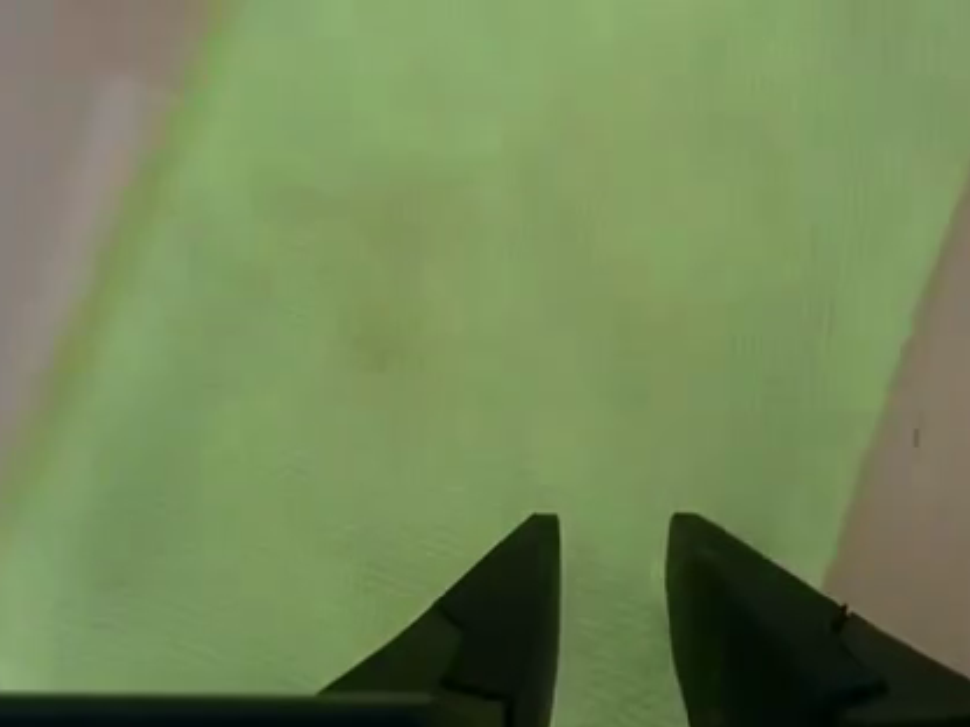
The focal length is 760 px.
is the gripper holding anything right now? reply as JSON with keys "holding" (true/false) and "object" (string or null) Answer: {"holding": false, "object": null}
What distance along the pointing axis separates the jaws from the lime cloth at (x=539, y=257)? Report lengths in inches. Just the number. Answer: 1.8
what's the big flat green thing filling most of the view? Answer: It looks like a green cloth spread over a surface.
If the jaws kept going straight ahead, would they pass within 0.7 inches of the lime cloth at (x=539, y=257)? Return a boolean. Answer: False
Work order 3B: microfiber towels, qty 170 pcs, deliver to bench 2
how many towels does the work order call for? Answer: The work order calls for 170 pcs.
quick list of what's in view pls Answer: Black gripper fingers, green cloth, pinkish-brown surface
